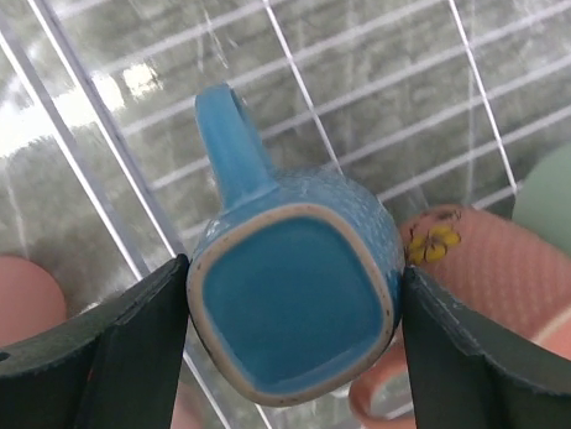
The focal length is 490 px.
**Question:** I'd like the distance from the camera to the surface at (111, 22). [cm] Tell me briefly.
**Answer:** Depth: 25.0 cm.

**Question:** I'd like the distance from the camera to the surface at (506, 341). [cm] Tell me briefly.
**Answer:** Depth: 8.5 cm.

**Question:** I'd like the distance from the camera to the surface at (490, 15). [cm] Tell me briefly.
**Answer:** Depth: 27.7 cm.

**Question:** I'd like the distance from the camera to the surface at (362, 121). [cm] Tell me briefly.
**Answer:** Depth: 27.8 cm.

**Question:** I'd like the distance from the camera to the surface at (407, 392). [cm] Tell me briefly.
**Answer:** Depth: 31.6 cm.

